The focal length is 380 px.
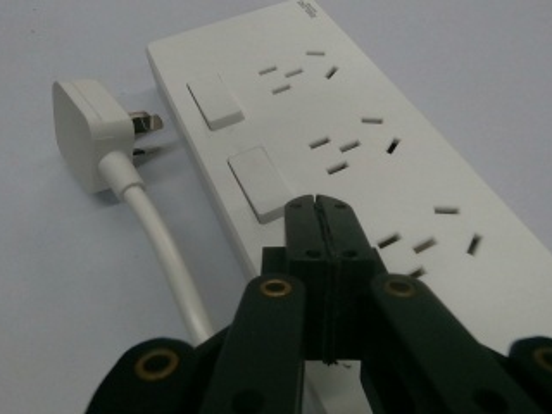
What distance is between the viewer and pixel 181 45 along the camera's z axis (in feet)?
0.550

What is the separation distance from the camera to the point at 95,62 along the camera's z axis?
0.651 feet

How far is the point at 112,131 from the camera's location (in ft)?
0.439

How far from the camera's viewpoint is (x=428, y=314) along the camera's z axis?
64 millimetres

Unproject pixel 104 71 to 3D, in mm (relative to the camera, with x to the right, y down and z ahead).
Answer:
(-90, -71, 195)

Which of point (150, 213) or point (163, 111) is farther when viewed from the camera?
point (163, 111)

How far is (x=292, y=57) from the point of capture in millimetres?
162

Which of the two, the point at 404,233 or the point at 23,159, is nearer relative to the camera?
the point at 404,233

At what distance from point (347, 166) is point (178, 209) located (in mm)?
70

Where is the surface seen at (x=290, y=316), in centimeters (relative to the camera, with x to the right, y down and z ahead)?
(0.2, 1.8, 6.3)

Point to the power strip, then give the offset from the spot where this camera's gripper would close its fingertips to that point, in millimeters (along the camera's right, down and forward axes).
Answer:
(392, 164), offset (32, -23, 19)

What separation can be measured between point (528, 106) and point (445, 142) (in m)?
0.078

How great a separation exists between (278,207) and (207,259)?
0.127ft

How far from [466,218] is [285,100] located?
0.079m

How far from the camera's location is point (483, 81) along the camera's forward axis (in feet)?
0.622

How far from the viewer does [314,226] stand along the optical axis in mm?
87

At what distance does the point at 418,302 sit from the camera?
0.220 ft

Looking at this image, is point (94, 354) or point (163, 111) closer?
point (94, 354)
